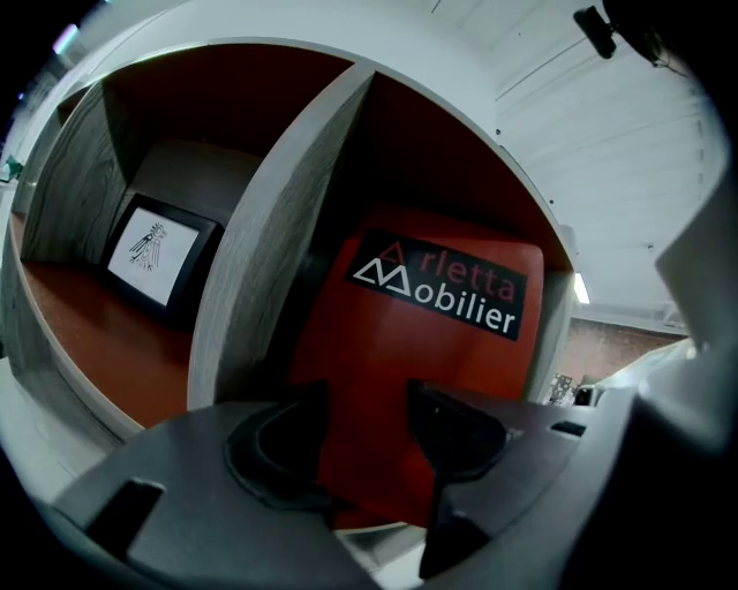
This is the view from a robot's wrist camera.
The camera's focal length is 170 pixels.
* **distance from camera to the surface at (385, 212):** 15.3 centimeters
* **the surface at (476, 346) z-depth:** 11.2 centimeters
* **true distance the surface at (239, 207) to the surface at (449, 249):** 14.1 centimeters
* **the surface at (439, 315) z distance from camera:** 12.3 centimeters
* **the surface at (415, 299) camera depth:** 12.9 centimeters
